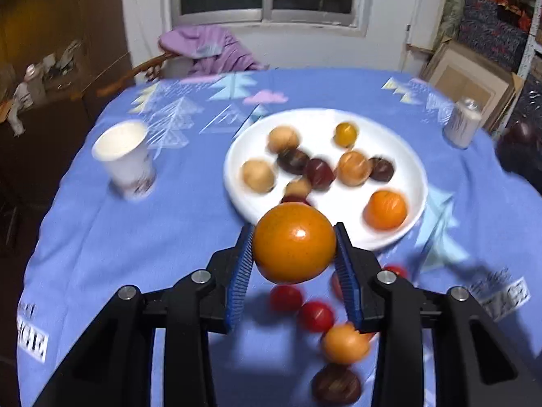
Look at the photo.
the small orange fruit at pixel (295,241) width estimate: 3.4 centimeters
Euclidean distance the dark purple fruit at pixel (292,160) to the white oval plate at pixel (342,204): 8.2 centimeters
